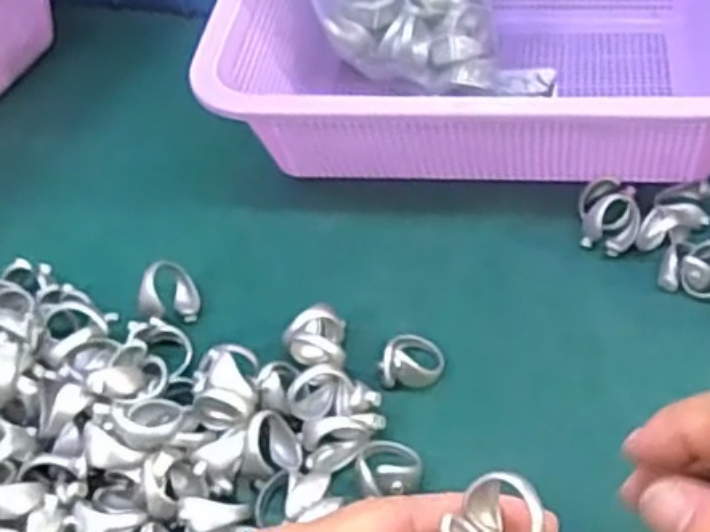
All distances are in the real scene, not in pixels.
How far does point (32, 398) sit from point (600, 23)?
0.354m

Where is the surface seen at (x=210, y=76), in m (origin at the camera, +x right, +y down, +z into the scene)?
(-0.063, -0.085, 0.411)

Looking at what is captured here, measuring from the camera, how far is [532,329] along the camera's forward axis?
380 mm

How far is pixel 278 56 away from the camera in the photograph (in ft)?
1.537

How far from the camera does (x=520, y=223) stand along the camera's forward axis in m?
0.423

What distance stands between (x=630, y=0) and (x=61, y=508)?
0.388m

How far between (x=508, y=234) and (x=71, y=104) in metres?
0.272

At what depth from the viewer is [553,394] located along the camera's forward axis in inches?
14.02

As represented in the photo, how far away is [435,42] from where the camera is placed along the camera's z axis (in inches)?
18.37

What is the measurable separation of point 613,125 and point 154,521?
9.62 inches

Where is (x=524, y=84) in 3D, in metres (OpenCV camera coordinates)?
(0.094, -0.100, 0.482)

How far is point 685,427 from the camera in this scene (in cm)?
23.2

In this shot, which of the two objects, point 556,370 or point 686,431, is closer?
point 686,431

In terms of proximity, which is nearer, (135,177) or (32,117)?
(135,177)

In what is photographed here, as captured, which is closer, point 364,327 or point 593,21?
point 364,327

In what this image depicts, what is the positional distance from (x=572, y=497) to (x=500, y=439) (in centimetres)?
3.7

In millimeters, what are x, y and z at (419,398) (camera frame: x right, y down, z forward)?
(27, 54, 366)

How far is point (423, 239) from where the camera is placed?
0.430m

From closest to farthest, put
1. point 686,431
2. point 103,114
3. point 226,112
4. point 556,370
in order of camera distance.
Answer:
point 686,431 < point 556,370 < point 226,112 < point 103,114

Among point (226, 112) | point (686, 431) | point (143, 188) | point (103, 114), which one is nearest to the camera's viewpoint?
point (686, 431)

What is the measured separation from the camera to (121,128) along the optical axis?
51.6 cm

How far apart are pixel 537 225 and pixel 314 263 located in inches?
4.24

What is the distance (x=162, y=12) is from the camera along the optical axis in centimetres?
59.0
